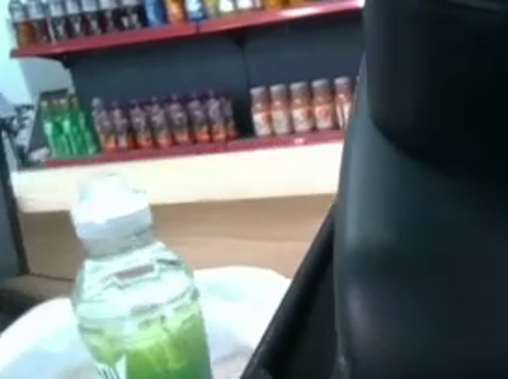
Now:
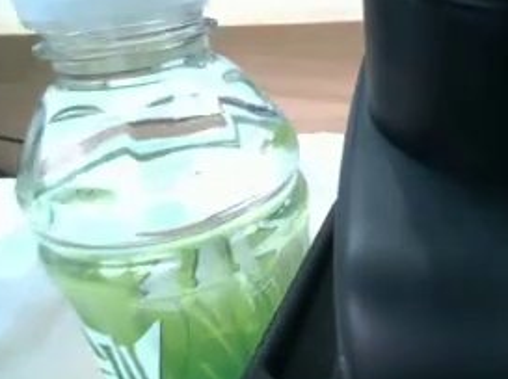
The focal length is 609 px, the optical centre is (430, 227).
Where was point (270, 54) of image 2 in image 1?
[220, 211]
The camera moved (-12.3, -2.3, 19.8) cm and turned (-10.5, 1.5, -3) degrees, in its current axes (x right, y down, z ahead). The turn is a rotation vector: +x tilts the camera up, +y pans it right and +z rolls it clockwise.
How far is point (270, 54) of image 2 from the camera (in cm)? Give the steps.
Match in image 1: (220, 211)
Lens distortion: small
Without the rotation = (220, 211) rotated by (10.5, -1.5, 3) degrees = (201, 85)
Disparity in x = 201 - 270 = -69 px
Pixels from centre = 201 - 430 = -229 px
Depth = (focal length * move right - pixels from centre * move ahead) / disparity = (609 * (-12.3) - (-229) * 19.8) / (-69) = (-7490.7 - (-4534.2)) / (-69) = -2956.5 / (-69) = 42.8 cm
